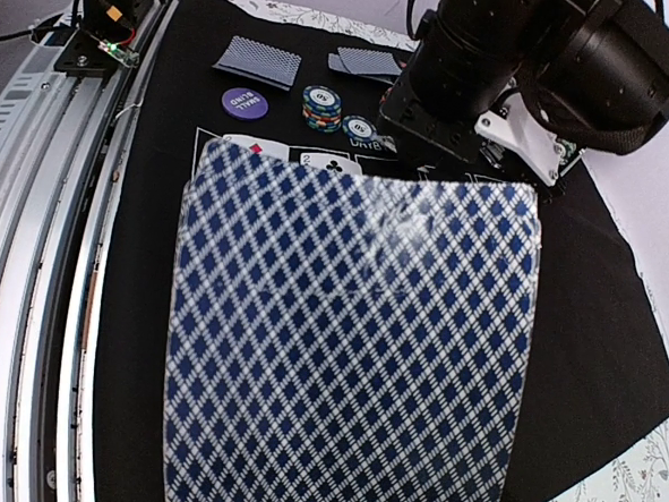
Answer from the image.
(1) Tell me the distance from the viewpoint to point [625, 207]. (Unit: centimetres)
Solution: 52.8 centimetres
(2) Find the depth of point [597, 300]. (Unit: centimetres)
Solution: 39.9 centimetres
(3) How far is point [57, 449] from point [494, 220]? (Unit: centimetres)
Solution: 27.0 centimetres
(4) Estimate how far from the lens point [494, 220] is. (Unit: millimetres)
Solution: 60 millimetres
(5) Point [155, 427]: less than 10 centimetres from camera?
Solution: Nope
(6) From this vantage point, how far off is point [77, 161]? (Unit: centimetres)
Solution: 26.3 centimetres
